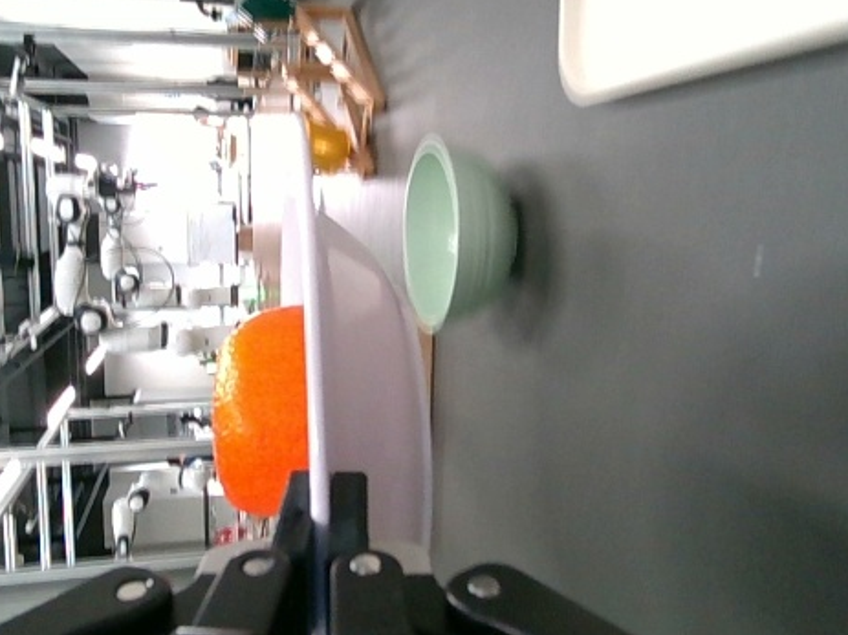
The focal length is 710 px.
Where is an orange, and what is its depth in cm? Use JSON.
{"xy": [260, 408], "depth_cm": 19.1}
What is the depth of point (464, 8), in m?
0.583
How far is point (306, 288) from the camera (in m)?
0.164
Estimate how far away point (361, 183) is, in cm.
99.2
